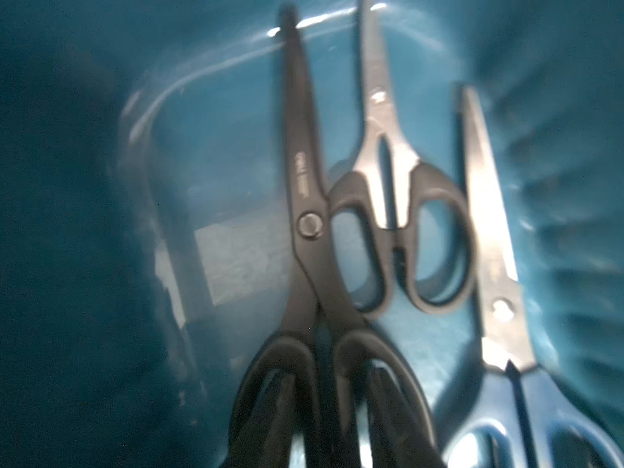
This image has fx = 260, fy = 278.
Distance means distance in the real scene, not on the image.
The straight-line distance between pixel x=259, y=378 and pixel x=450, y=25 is 14.7 cm.
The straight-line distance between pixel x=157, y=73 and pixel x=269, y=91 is 4.4 cm.
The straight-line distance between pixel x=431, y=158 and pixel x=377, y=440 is 9.6 cm.
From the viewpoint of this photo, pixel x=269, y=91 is 11.0 cm away.
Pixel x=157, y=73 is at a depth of 10.9 cm.
